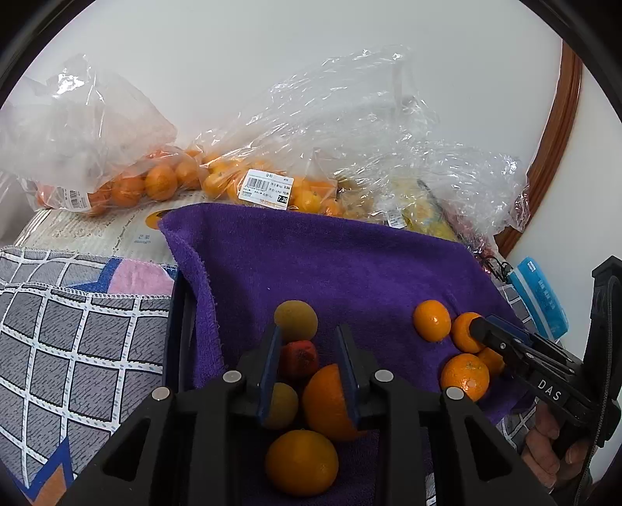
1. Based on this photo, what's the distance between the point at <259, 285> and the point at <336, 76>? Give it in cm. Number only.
23.1
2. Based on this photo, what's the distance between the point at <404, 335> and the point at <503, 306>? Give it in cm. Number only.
16.1
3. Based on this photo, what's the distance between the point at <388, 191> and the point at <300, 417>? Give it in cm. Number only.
26.4
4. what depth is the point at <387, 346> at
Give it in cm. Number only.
16.8
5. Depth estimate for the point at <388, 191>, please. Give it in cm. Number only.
27.6
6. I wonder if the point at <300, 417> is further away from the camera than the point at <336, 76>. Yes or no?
no
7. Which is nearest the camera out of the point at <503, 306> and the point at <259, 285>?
point at <259, 285>
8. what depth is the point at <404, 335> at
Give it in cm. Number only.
18.0
